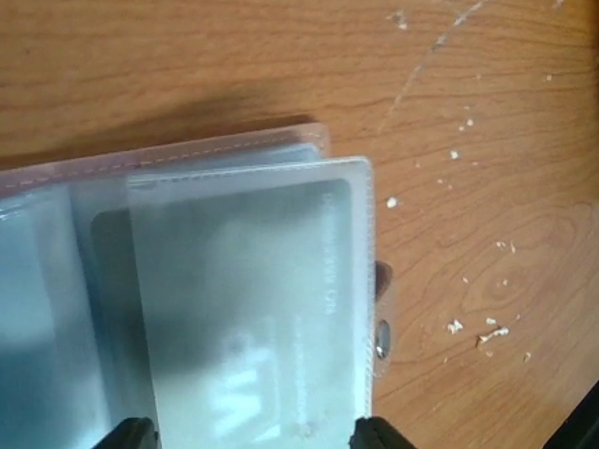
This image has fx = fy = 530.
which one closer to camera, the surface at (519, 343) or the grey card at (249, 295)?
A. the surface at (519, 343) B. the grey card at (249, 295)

B

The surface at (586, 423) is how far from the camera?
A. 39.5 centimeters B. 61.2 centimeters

A

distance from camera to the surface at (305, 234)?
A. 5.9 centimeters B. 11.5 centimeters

B

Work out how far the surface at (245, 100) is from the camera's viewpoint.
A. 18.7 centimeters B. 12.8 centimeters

B

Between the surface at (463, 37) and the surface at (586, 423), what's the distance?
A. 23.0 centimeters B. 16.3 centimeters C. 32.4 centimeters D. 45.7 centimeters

C

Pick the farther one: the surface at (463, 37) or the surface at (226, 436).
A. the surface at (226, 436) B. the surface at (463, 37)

B

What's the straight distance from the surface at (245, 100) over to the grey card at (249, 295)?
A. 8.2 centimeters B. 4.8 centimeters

B

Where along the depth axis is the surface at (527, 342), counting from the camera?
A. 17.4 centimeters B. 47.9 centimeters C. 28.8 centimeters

C

